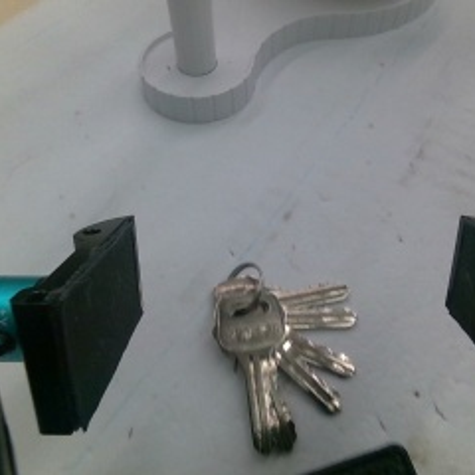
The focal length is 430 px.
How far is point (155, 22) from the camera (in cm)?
25.8
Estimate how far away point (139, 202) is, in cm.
18.6
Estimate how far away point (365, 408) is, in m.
0.14
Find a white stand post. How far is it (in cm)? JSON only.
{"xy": [194, 34], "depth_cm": 19.7}
